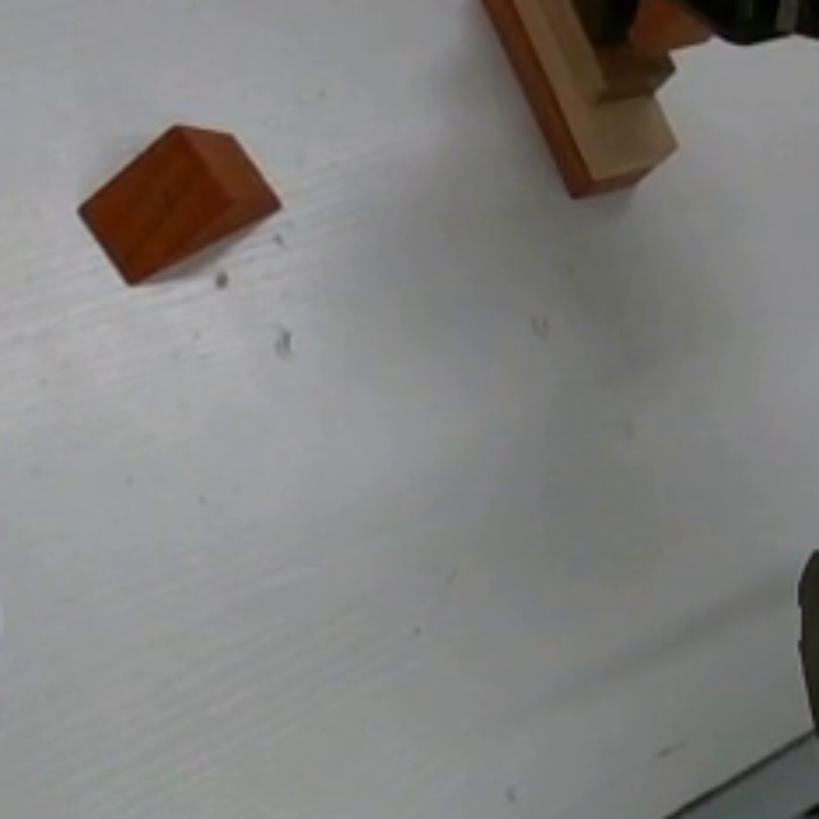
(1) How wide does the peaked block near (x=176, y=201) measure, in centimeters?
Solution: Around 3 centimeters, I'd say.
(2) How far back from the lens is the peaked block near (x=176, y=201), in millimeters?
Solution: Close to 403 millimeters.
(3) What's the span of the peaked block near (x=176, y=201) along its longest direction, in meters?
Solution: Around 0.05 meters, longest side.
